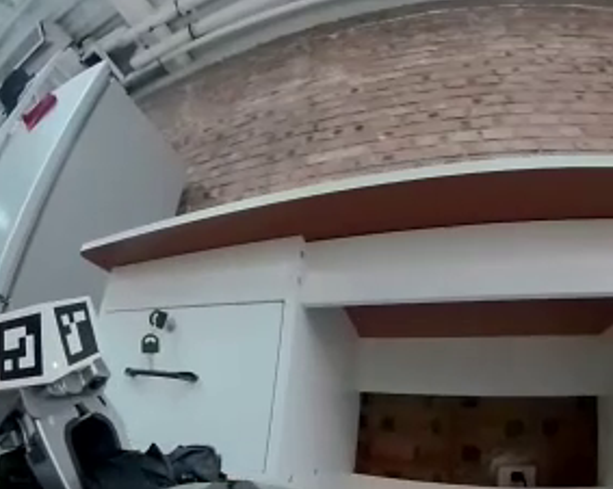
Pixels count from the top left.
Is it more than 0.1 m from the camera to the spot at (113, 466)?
Yep.
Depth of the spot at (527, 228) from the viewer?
Approx. 32.3 cm.
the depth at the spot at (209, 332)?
Approx. 35.4 cm.
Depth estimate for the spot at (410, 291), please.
Approx. 32.5 cm.
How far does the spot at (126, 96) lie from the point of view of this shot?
Approx. 103.1 cm.
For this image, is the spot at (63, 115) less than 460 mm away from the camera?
Nope.
